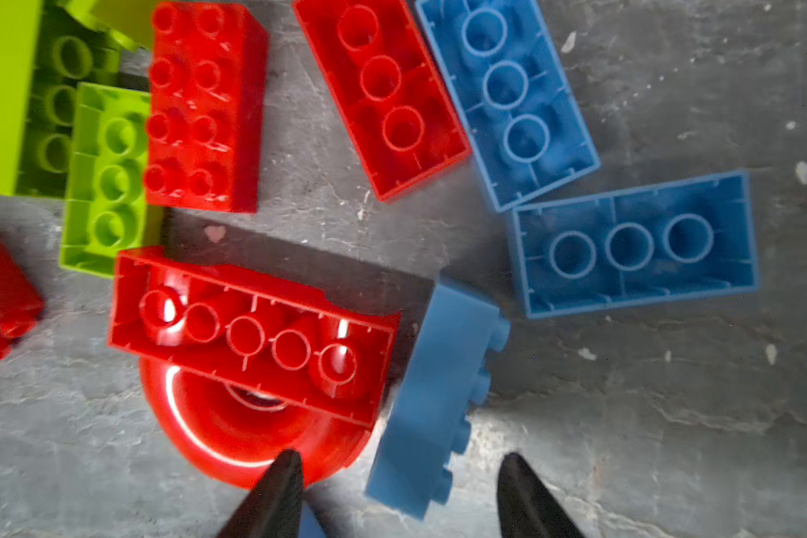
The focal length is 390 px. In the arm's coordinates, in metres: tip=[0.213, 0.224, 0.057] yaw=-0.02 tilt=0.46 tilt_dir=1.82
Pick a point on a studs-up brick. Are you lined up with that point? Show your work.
Studs-up brick: at (208, 68)
Spot straight below the gripper: (406, 431)
Gap right in the image ≈ -0.065 m
Gap up in the image ≈ 0.104 m
Image right, in the arm's axes = (cos(yaw), sin(yaw)) = (cos(-0.02), sin(-0.02)) = (1.000, -0.020)
Image up, in the arm's axes = (-sin(yaw), cos(yaw)) = (0.020, 1.000)
Move = gap right * image right + gap up * image up = -0.065 * (1.000, -0.020) + 0.104 * (0.020, 1.000) = (-0.063, 0.105) m
Target = tip + move = (0.213, 0.224) + (-0.063, 0.105) = (0.150, 0.329) m
Distance to move = sqrt((-0.063)^2 + 0.105^2) = 0.122 m
Lined up (within 0.02 m)? 0.122 >= 0.02, so no
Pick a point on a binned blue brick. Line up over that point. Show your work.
Binned blue brick: at (466, 328)
Spot straight below the gripper: (406, 431)
Gap right in the image ≈ 0.016 m
Gap up in the image ≈ 0.028 m
Image right, in the arm's axes = (cos(yaw), sin(yaw)) = (cos(-0.02), sin(-0.02)) = (1.000, -0.020)
Image up, in the arm's axes = (-sin(yaw), cos(yaw)) = (0.020, 1.000)
Move = gap right * image right + gap up * image up = 0.016 * (1.000, -0.020) + 0.028 * (0.020, 1.000) = (0.017, 0.028) m
Target = tip + move = (0.213, 0.224) + (0.017, 0.028) = (0.230, 0.252) m
Distance to move = sqrt(0.017^2 + 0.028^2) = 0.033 m
Already lined up (within 0.02 m)? 0.033 >= 0.02, so no
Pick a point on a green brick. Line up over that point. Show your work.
Green brick: at (112, 222)
Spot straight below the gripper: (406, 431)
Gap right in the image ≈ -0.114 m
Gap up in the image ≈ 0.058 m
Image right, in the arm's axes = (cos(yaw), sin(yaw)) = (cos(-0.02), sin(-0.02)) = (1.000, -0.020)
Image up, in the arm's axes = (-sin(yaw), cos(yaw)) = (0.020, 1.000)
Move = gap right * image right + gap up * image up = -0.114 * (1.000, -0.020) + 0.058 * (0.020, 1.000) = (-0.113, 0.060) m
Target = tip + move = (0.213, 0.224) + (-0.113, 0.060) = (0.100, 0.284) m
Distance to move = sqrt((-0.113)^2 + 0.060^2) = 0.128 m
Already lined up (within 0.02 m)? 0.128 >= 0.02, so no
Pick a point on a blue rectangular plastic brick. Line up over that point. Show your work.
Blue rectangular plastic brick: at (481, 15)
Spot straight below the gripper: (406, 431)
Gap right in the image ≈ 0.021 m
Gap up in the image ≈ 0.114 m
Image right, in the arm's axes = (cos(yaw), sin(yaw)) = (cos(-0.02), sin(-0.02)) = (1.000, -0.020)
Image up, in the arm's axes = (-sin(yaw), cos(yaw)) = (0.020, 1.000)
Move = gap right * image right + gap up * image up = 0.021 * (1.000, -0.020) + 0.114 * (0.020, 1.000) = (0.023, 0.114) m
Target = tip + move = (0.213, 0.224) + (0.023, 0.114) = (0.236, 0.338) m
Distance to move = sqrt(0.023^2 + 0.114^2) = 0.116 m
Already lined up (within 0.02 m)? 0.116 >= 0.02, so no
